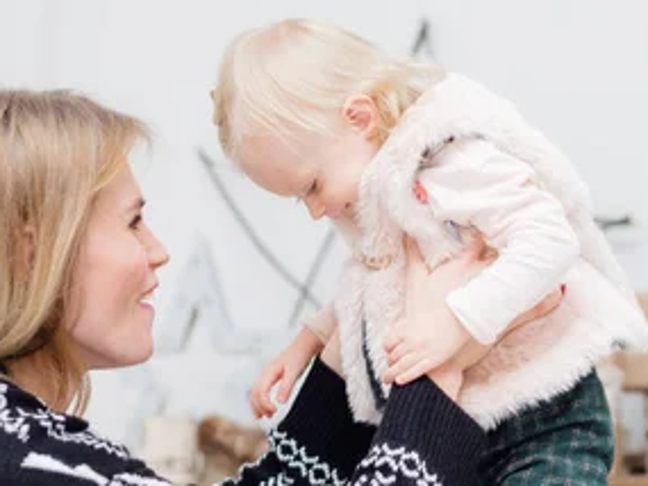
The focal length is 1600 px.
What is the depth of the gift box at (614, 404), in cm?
311.9
